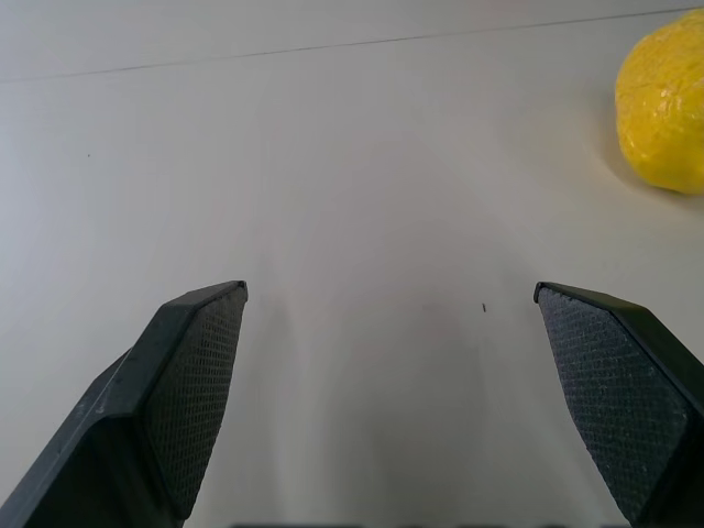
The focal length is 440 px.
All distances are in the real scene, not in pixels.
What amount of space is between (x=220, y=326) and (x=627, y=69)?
17.2 centimetres

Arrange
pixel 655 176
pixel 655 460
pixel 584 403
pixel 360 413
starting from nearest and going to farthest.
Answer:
pixel 655 460 < pixel 584 403 < pixel 360 413 < pixel 655 176

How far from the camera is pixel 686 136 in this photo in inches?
5.41

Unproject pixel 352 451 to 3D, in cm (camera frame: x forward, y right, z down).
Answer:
(10.7, 0.0, 4.6)

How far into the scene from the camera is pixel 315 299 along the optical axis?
0.135 meters

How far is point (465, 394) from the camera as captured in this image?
0.371 ft

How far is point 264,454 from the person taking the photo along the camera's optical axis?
4.20 inches

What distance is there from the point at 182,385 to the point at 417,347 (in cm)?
7.2

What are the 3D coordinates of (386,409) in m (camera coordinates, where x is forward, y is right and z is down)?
(0.113, 0.009, 0.038)

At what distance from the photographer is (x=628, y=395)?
0.067 m

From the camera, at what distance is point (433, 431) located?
4.29 inches

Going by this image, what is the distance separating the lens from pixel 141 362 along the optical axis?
6.4cm

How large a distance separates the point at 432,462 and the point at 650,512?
0.166 feet

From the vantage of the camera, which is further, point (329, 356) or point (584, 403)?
point (329, 356)

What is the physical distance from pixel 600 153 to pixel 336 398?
0.475 ft

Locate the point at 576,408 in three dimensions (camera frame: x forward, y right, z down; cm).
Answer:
(8.4, 4.4, 2.8)

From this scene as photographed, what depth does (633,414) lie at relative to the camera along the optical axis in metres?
0.066

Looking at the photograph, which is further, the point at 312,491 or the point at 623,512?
the point at 312,491

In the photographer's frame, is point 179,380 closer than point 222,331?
Yes

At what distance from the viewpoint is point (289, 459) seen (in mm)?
106

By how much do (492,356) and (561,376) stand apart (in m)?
0.027

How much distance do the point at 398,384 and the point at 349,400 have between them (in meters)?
0.014

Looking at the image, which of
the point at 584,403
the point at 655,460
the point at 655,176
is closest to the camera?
the point at 655,460
